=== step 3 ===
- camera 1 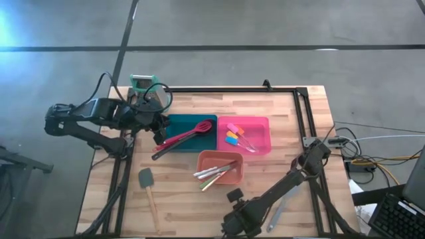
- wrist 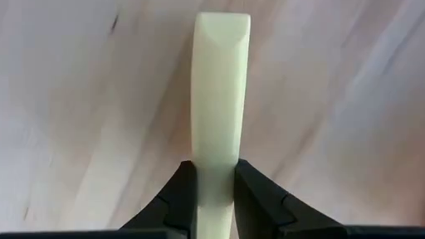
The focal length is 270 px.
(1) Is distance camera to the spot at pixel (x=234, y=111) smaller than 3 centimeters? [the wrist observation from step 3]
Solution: no
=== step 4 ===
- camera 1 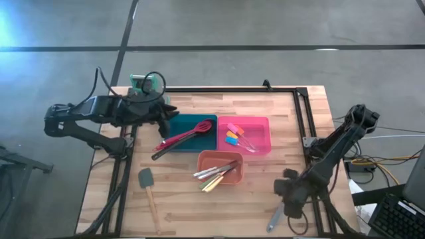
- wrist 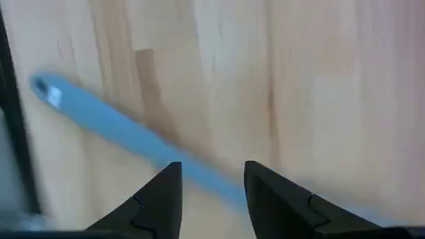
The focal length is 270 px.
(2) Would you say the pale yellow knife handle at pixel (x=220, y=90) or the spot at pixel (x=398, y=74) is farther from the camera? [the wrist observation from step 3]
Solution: The spot at pixel (x=398, y=74) sits farther back.
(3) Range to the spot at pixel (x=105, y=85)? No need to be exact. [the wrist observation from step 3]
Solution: Somewhere near 10 centimeters.
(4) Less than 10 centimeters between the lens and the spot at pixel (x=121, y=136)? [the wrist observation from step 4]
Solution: no
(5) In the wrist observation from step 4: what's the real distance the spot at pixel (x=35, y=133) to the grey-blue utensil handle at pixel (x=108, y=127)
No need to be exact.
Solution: My estimate is 7 centimeters.
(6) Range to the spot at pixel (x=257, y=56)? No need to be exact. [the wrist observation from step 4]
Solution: 17 centimeters from the camera.
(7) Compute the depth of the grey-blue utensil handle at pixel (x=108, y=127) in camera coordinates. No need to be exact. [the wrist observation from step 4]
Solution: Maybe 18 centimeters.
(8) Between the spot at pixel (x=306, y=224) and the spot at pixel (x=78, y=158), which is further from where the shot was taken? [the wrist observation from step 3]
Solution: The spot at pixel (x=78, y=158) is the farther one.
